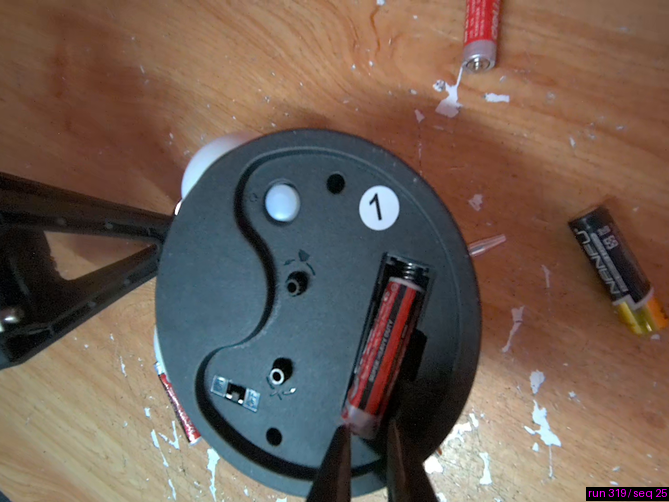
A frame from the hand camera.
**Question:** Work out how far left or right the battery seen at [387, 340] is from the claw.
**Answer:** 0.4 centimeters to the right

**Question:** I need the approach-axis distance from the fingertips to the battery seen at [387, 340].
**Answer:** approx. 1.4 centimeters

